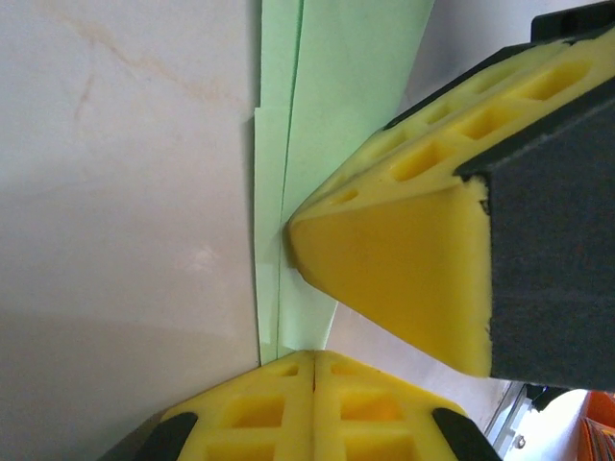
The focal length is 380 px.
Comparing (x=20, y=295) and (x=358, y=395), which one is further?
(x=358, y=395)

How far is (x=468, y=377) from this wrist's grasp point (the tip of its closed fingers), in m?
0.127

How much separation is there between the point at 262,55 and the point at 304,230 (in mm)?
32

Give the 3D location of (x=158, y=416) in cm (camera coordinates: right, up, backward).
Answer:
(-2.7, -3.4, -6.8)

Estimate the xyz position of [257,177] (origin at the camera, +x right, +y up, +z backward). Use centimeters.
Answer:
(-1.0, 1.0, -7.2)

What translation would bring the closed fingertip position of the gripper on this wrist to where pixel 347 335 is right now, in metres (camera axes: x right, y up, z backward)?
(0.009, 0.006, -0.011)

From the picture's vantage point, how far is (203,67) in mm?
61

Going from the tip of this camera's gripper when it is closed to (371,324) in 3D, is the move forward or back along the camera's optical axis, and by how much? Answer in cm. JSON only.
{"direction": "forward", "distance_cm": 1.9}

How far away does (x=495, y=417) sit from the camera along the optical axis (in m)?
0.236

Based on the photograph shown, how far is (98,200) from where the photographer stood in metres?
0.054

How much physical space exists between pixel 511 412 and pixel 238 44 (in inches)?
11.73

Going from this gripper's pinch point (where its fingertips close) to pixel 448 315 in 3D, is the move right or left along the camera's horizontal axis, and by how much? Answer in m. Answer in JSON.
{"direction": "right", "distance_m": 0.020}

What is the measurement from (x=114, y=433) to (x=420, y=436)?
0.163 ft

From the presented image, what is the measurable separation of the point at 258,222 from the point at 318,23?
0.135ft

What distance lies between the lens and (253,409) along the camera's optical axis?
2.86 inches

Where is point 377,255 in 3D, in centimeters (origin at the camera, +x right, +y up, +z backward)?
(1.1, -0.4, -6.2)

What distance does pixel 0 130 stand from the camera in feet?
0.147

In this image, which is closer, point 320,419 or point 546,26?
point 320,419

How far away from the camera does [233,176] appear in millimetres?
69

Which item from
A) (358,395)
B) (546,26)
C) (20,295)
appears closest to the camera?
(20,295)

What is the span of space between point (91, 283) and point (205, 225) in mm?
20

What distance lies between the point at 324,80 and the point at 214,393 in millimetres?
66

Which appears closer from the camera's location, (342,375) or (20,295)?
(20,295)

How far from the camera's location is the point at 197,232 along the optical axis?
0.066 meters

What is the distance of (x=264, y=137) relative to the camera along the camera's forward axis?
0.071m

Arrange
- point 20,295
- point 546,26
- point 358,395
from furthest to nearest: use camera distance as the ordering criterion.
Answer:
point 546,26, point 358,395, point 20,295

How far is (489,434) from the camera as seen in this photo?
23.5cm
